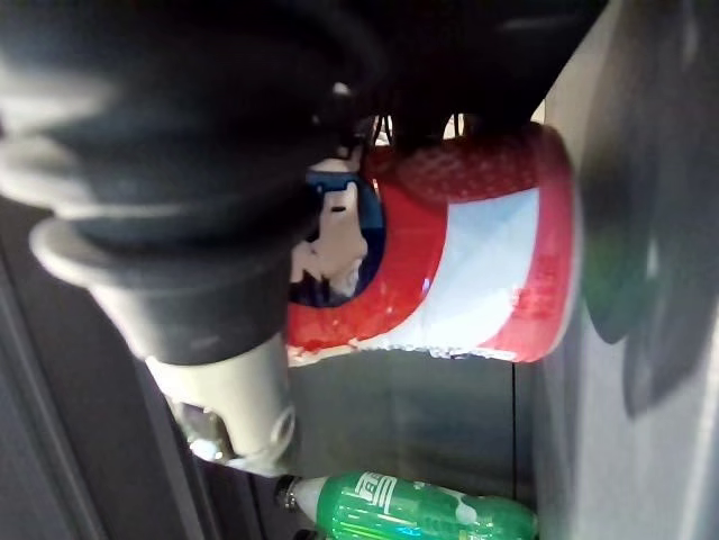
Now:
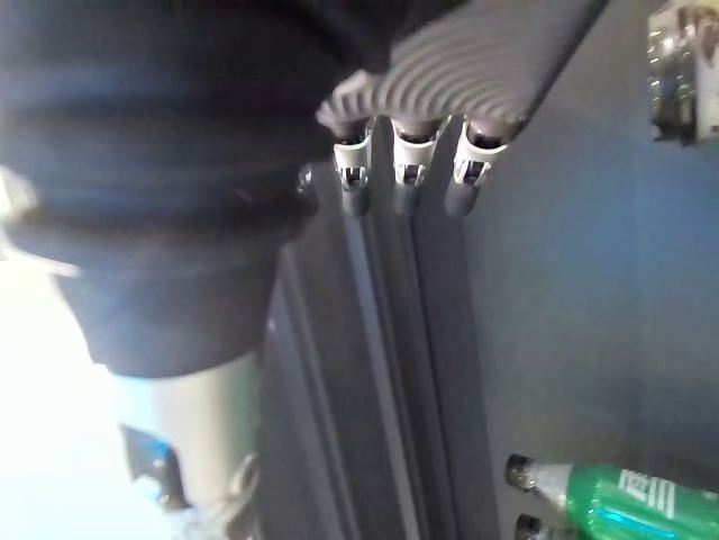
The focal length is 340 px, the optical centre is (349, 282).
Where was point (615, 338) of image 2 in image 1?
[383, 357]
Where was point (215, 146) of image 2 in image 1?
on the gripper
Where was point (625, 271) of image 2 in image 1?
hidden
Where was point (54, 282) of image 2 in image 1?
on the gripper
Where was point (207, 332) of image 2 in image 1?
on the gripper
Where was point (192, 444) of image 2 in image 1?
on the gripper
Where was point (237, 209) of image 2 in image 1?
on the gripper
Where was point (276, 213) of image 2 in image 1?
on the gripper
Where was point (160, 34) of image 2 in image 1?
on the gripper
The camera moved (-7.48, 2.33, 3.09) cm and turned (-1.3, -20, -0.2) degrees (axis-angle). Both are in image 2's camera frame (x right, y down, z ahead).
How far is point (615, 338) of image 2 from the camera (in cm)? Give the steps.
Same point in image 1: (383, 357)
Lens distortion: small
Without the rotation = (383, 357) rotated by (1.3, 20, 0.2) degrees = (512, 357)
Shift in x = 512 - 615 = -103 px
Pixels from centre = 512 - 349 = 163 px
Depth = (focal length * move right - pixels from centre * move ahead) / shift = (340 * (-7.48) - 163 * 3.09) / (-103) = (-2543.2 - 503.67) / (-103) = -3046.87 / (-103) = 29.6 cm
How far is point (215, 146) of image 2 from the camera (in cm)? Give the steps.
Same point in image 1: it moves with the camera, so can't triangulate
Estimated depth: about 4.6 cm
